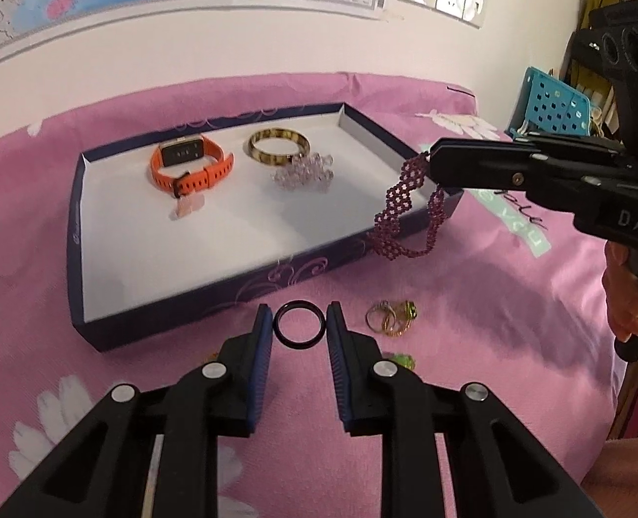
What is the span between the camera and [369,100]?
0.425 meters

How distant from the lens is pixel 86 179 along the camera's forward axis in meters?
0.209

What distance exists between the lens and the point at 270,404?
14.1 centimetres

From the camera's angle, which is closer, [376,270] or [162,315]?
[162,315]

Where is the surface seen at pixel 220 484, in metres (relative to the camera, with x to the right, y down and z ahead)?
(-0.043, 0.108, 0.109)

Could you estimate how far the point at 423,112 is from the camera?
0.500 meters

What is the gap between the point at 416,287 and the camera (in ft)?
0.676

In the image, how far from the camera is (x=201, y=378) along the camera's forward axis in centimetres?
7.5

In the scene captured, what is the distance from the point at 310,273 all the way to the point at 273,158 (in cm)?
13.0

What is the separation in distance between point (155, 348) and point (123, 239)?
90 mm

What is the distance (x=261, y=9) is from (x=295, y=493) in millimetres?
445

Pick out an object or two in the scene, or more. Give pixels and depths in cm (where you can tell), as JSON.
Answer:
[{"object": "dark blue tray", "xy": [196, 297], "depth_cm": 14.6}, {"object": "black ring", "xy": [299, 325]}, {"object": "orange watch", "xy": [189, 163], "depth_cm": 25.4}, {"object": "purple beaded bracelet", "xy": [409, 208]}, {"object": "tortoiseshell bangle", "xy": [279, 144]}, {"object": "clear bead bracelet", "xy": [304, 172]}]

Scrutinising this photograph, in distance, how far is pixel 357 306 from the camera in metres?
0.189

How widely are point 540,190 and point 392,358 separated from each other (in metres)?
0.115

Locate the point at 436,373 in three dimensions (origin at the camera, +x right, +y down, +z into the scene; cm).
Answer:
(7.1, 7.0, 16.5)

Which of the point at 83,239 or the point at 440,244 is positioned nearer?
the point at 83,239

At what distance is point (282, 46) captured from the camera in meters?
0.323

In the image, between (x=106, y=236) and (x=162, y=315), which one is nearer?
(x=162, y=315)
